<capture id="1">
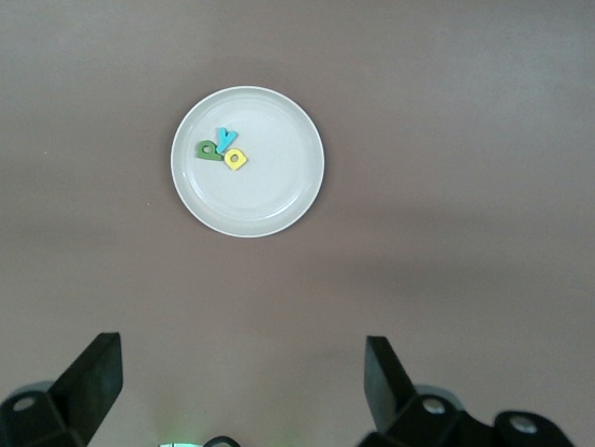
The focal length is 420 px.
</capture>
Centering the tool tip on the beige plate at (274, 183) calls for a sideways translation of 1.5 cm right.
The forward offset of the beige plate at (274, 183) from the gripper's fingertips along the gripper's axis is 40.9 cm.
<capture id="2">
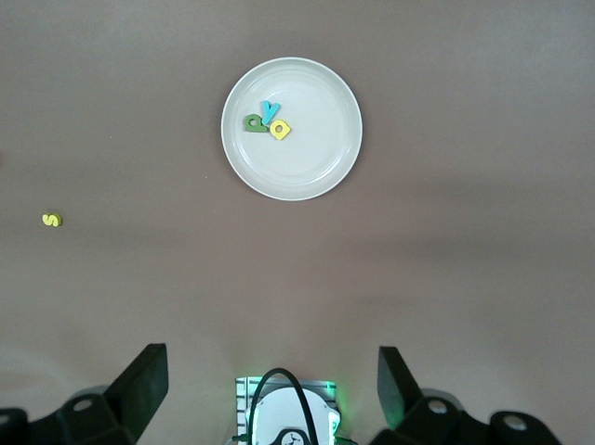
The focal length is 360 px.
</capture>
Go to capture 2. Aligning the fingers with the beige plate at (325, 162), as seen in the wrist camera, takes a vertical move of 10.7 cm up.
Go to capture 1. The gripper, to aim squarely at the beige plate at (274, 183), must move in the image up.
